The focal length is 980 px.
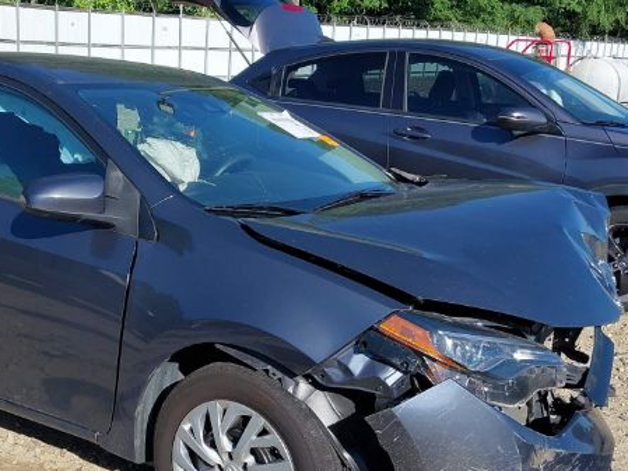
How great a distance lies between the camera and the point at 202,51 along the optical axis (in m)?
30.2

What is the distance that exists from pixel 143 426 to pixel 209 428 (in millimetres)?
321

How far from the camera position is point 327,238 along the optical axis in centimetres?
335

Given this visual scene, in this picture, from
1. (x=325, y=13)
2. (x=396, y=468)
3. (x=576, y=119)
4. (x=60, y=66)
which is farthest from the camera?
(x=325, y=13)

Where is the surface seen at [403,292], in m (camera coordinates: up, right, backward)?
(-0.19, 0.28, -3.15)

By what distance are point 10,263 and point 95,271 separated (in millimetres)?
419

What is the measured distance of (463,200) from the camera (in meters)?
4.03

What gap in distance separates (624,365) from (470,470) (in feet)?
10.9

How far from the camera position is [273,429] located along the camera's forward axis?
318 centimetres

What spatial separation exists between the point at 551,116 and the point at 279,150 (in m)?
3.37

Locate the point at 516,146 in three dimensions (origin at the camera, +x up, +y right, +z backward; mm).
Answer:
(623, 1419, -7107)

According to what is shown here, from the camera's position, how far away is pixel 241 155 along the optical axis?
409 centimetres

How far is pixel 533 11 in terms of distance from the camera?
51.2 m

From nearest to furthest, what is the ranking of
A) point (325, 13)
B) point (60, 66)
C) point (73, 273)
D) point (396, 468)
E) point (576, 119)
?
point (396, 468)
point (73, 273)
point (60, 66)
point (576, 119)
point (325, 13)

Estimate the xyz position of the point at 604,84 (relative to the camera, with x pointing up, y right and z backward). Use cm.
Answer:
(234, 451, -1594)

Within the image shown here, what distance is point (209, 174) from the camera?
388 centimetres

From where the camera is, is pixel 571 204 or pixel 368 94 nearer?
pixel 571 204

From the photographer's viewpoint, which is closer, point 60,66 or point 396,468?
point 396,468

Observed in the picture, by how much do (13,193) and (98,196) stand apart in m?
0.57

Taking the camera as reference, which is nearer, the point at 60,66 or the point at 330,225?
the point at 330,225

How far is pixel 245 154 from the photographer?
4.11m

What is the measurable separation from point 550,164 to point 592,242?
3190 millimetres

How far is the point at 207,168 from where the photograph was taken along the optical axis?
12.8ft
